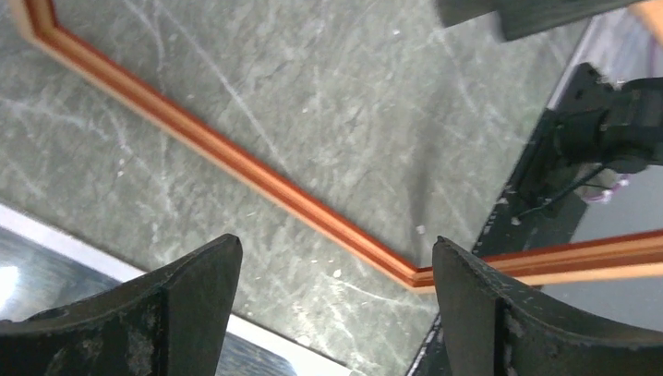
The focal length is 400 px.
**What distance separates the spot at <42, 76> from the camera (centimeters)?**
34.6

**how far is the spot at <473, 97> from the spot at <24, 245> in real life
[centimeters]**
46.6

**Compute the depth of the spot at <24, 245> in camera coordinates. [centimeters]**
34.2

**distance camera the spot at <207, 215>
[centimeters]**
38.5

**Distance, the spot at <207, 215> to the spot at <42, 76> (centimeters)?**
17.8

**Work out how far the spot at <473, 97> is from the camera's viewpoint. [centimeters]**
46.2

